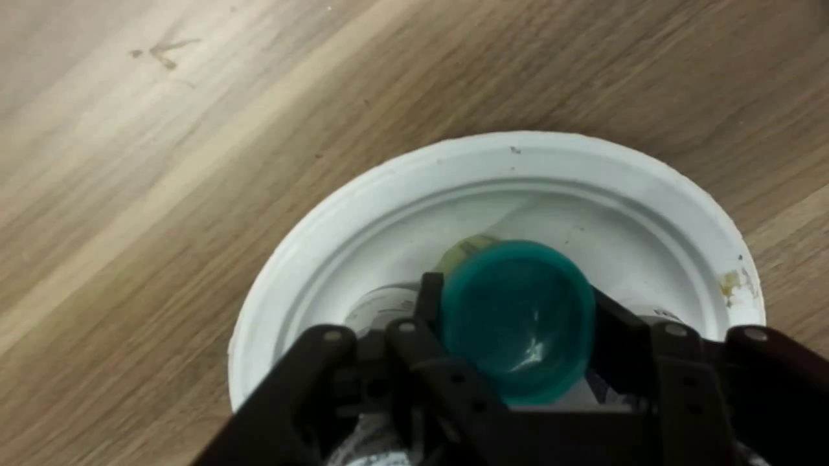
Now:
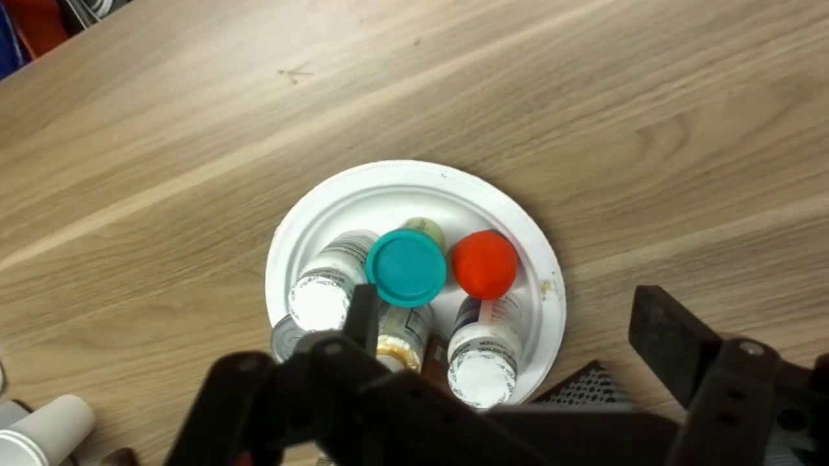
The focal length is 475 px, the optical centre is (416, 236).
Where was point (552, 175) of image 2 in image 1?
[686, 94]
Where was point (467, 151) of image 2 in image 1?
[530, 98]
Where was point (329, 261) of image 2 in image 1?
hidden
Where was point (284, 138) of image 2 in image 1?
[188, 176]
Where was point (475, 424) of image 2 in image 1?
on the gripper
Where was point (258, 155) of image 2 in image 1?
[149, 222]
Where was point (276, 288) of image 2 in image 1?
hidden
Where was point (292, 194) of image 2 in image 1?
[236, 270]
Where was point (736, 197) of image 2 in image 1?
out of view
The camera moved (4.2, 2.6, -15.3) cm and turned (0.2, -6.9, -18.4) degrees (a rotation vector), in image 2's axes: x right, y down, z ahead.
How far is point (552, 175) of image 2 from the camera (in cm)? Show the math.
In image 1: (686, 94)
Lens distortion: small
Without the rotation = (686, 94) rotated by (-0.2, 6.9, 18.4) degrees = (801, 194)
Disparity in x = 801 - 552 = 249 px
Pixels from centre = 801 - 416 = 385 px
Depth = (focal length × move right - pixels from centre × move ahead) / disparity = (475 × 4.2 - 385 × (-15.3)) / 249 = (1995 - (-5890.5)) / 249 = 7885.5 / 249 = 31.7 cm
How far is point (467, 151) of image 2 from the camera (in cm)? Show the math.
In image 1: (530, 98)
Lens distortion: small
Without the rotation = (530, 98) rotated by (-0.2, 6.9, 18.4) degrees = (631, 148)
Disparity in x = 631 - 467 = 164 px
Pixels from centre = 631 - 416 = 215 px
Depth = (focal length × move right - pixels from centre × move ahead) / disparity = (475 × 4.2 - 215 × (-15.3)) / 164 = (1995 - (-3289.5)) / 164 = 5284.5 / 164 = 32.2 cm
